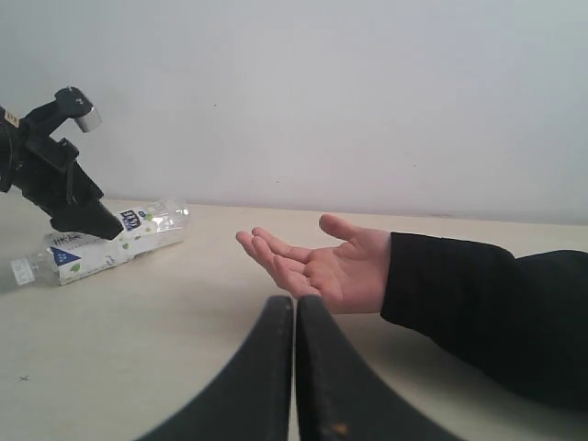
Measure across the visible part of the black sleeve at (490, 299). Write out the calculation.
True span ≈ 9.6 cm
Endpoints: (483, 371), (496, 247)
Span in the image = √((496 - 483)² + (371 - 247)²) = 125 px
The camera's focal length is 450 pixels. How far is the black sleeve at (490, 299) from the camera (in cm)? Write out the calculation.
Distance from the camera = focal length × true span / span in the image = 450 × 9.6 / 125 = 34.6 cm
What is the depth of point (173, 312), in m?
0.502
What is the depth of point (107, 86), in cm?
68.4
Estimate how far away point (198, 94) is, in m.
0.672
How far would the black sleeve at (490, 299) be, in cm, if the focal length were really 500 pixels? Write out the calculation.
Distance from the camera = focal length × true span / span in the image = 500 × 9.6 / 125 = 38.4 cm
